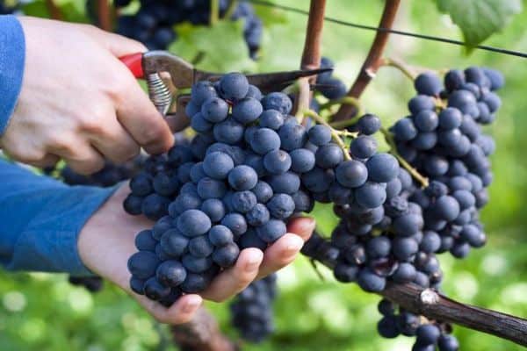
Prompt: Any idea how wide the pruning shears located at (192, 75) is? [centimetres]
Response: roughly 4.2 centimetres

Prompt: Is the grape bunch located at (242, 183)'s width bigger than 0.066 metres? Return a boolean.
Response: true

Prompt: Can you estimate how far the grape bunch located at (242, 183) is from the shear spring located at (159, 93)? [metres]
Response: They're about 0.161 metres apart.

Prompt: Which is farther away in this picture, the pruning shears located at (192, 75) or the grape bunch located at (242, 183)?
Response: Probably the pruning shears.

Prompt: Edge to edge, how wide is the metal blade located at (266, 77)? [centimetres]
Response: Looks like 1.3 centimetres.

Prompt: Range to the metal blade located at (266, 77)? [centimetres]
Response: I'd estimate 77.1 centimetres.

